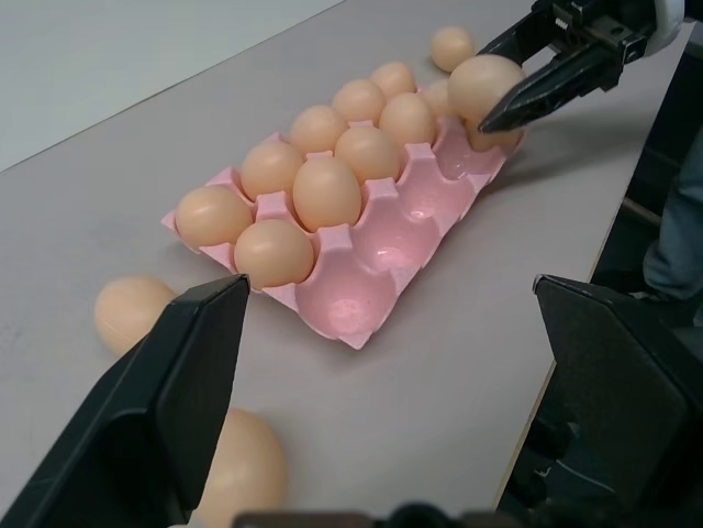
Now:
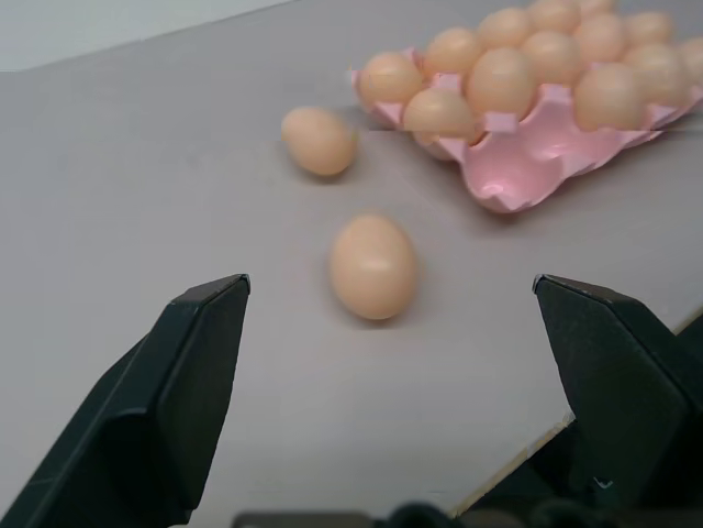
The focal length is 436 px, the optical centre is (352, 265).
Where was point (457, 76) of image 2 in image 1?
[281, 193]
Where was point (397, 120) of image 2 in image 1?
[227, 264]
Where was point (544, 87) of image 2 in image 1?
[368, 184]
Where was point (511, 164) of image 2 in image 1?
[358, 275]
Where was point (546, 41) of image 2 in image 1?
[357, 137]
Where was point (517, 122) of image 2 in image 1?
[351, 229]
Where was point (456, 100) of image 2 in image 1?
[284, 229]
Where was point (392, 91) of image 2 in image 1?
[216, 229]
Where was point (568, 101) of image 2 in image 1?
[394, 193]
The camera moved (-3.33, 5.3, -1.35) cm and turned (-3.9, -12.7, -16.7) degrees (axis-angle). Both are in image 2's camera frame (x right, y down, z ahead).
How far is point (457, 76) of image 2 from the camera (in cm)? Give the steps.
Same point in image 1: (281, 193)
Lens distortion: small
Without the rotation = (281, 193) rotated by (3.9, 12.7, 16.7) degrees = (405, 159)
Parallax in y = 159 - 76 = 83 px
Pixels from centre = 159 - 265 = -106 px
Depth = (focal length × move down - pixels from centre × move ahead) / parallax = (436 × 5.3 - (-106) × (-1.35)) / 83 = (2310.8 - 143.1) / 83 = 2167.7 / 83 = 26.1 cm
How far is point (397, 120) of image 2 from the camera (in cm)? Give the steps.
Same point in image 1: (227, 264)
Lens distortion: small
Without the rotation = (227, 264) rotated by (3.9, 12.7, 16.7) degrees = (335, 214)
Parallax in y = 214 - 120 = 94 px
Pixels from centre = 214 - 265 = -51 px
Depth = (focal length × move down - pixels from centre × move ahead) / parallax = (436 × 5.3 - (-51) × (-1.35)) / 94 = (2310.8 - 68.85) / 94 = 2241.95 / 94 = 23.9 cm
